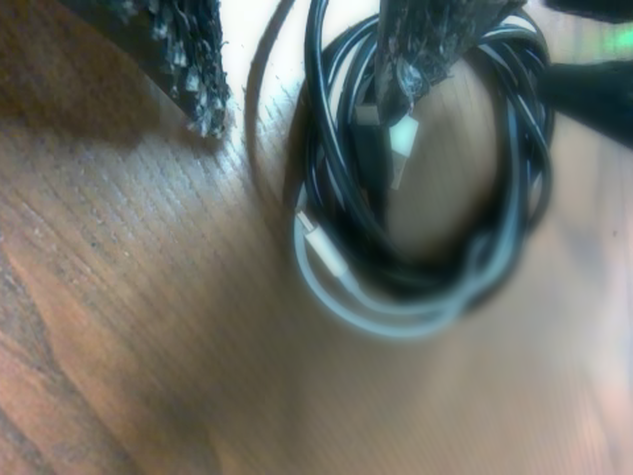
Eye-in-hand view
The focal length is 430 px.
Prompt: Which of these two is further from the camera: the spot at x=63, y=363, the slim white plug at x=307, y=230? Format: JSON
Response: {"estimate": "slim white plug at x=307, y=230"}

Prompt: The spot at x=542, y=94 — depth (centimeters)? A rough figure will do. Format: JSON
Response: {"estimate_cm": 15}

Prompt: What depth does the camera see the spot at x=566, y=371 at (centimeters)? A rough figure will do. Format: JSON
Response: {"estimate_cm": 26}

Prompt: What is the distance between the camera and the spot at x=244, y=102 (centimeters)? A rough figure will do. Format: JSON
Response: {"estimate_cm": 12}

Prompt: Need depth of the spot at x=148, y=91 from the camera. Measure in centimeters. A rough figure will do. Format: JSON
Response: {"estimate_cm": 11}

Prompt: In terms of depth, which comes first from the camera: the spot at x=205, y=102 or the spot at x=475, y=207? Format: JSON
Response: {"estimate": "spot at x=205, y=102"}

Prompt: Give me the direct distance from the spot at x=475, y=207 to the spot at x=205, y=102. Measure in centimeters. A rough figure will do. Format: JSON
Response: {"estimate_cm": 14}

